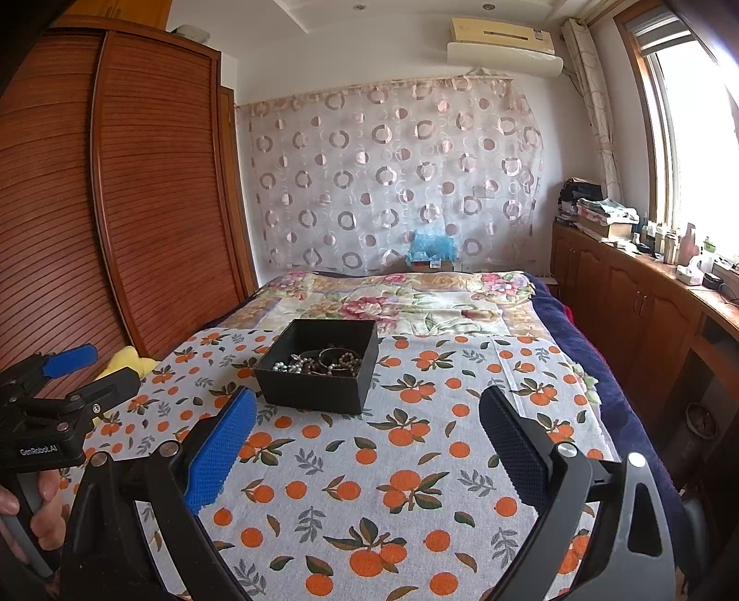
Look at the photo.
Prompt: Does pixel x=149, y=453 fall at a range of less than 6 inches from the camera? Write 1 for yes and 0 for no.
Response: 0

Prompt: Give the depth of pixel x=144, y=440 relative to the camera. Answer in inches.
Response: about 10.3 inches

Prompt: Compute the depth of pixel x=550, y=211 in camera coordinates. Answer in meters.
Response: about 1.757 meters

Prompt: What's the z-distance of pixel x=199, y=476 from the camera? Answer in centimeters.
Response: about 6.1 centimeters

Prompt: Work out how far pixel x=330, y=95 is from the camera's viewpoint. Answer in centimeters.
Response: about 167.1 centimeters

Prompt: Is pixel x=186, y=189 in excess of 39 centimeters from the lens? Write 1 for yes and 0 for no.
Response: 1

